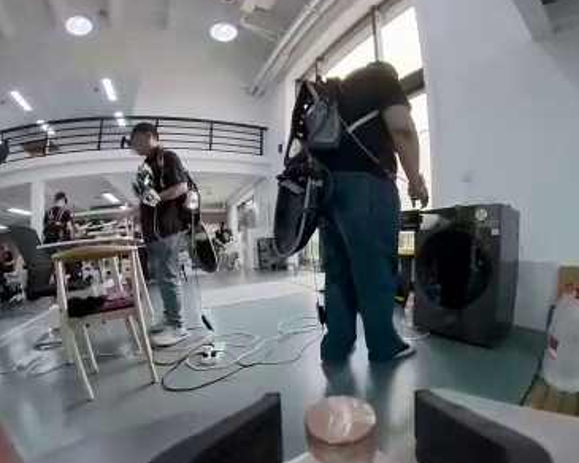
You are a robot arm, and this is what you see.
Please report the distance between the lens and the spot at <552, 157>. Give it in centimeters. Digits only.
113.7
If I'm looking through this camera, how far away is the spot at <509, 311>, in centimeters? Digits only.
111.2
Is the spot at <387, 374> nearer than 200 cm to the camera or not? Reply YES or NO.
YES
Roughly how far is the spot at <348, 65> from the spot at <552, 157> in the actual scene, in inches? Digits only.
166.0
